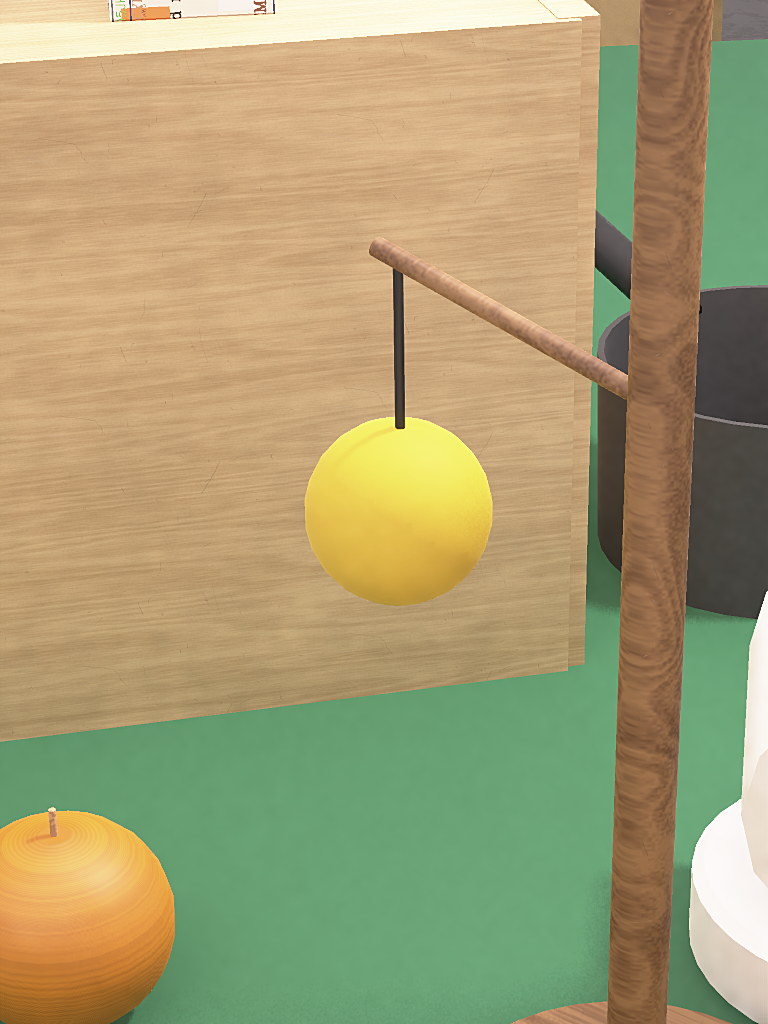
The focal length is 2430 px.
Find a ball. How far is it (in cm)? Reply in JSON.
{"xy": [398, 511], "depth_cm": 70.4}
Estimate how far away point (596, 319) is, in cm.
140.7
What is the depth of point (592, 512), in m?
1.19
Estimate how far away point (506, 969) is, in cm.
86.3
